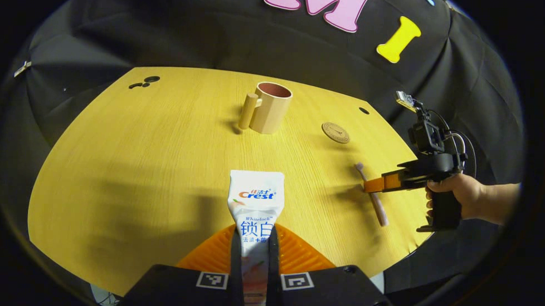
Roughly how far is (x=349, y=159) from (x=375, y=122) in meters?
0.378

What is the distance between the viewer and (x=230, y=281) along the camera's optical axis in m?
0.063

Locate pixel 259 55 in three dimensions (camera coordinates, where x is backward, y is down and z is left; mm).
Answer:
(-531, -381, 36)

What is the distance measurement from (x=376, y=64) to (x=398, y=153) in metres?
0.434

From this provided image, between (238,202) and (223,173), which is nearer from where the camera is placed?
(238,202)

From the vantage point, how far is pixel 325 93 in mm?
684

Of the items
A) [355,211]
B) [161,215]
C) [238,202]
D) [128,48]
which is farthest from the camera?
[128,48]

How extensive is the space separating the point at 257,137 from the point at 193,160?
0.148 m

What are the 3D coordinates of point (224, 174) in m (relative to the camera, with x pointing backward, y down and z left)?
(-0.282, 0.041, 0.078)

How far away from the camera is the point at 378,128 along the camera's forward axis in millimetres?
625

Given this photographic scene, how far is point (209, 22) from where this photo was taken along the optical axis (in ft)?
1.232

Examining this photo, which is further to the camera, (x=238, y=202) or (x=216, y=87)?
(x=216, y=87)

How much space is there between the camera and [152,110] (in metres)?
0.332

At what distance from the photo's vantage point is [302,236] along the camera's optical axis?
0.243m

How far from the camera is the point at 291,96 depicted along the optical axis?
34.4cm

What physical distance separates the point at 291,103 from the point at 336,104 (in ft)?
0.753

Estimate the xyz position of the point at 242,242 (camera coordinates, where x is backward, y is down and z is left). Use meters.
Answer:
(-0.111, 0.073, 0.020)

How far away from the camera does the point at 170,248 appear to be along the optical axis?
6.71 inches

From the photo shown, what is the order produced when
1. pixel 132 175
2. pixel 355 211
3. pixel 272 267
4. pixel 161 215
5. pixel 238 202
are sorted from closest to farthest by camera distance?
pixel 272 267 < pixel 238 202 < pixel 161 215 < pixel 132 175 < pixel 355 211

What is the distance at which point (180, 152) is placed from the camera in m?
0.283

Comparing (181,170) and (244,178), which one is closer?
(244,178)

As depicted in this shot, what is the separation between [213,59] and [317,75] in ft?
1.321

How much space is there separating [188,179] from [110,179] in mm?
139
